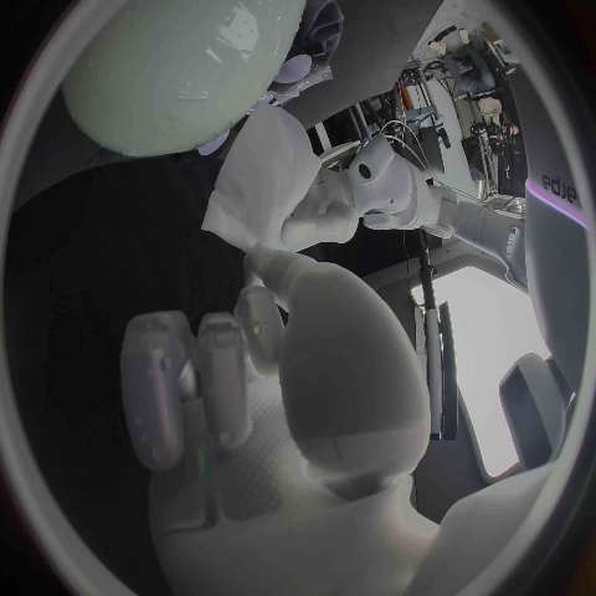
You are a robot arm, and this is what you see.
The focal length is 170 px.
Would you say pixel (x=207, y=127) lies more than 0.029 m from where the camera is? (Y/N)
Y
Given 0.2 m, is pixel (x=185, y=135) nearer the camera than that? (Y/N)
Y
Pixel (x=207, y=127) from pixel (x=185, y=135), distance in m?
0.015
